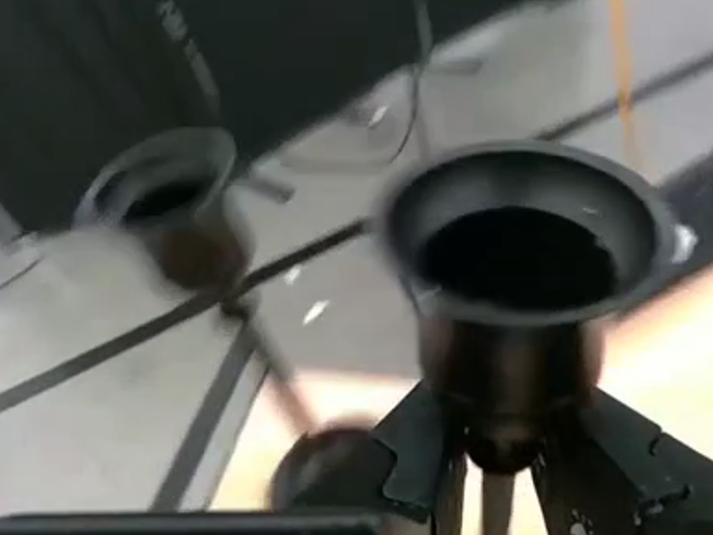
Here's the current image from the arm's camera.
Can you measure the black candle stick holder near <520, 259> to the point at <587, 513>, in m? Answer in JSON.

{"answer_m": 0.04}

Guess how far the black candle stick holder near <520, 259> is from the lens. (Unit: m) Answer in JSON.

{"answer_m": 0.09}

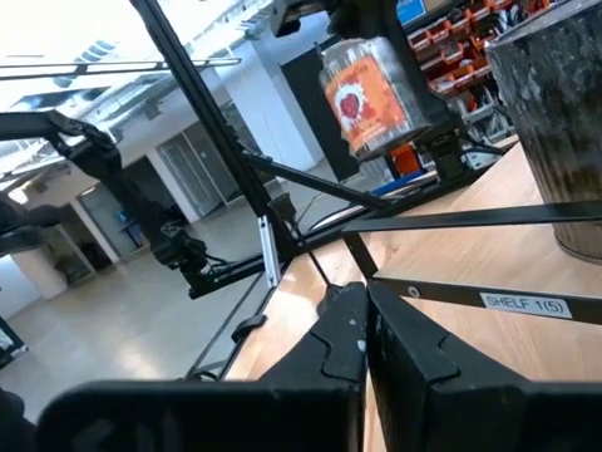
Can you measure the point at <198, 80> to the white label near <526, 303>, in m? Answer in JSON.

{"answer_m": 0.74}

Guess how far the white label near <526, 303> is from the lens. (Unit: m) Answer in JSON.

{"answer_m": 0.15}

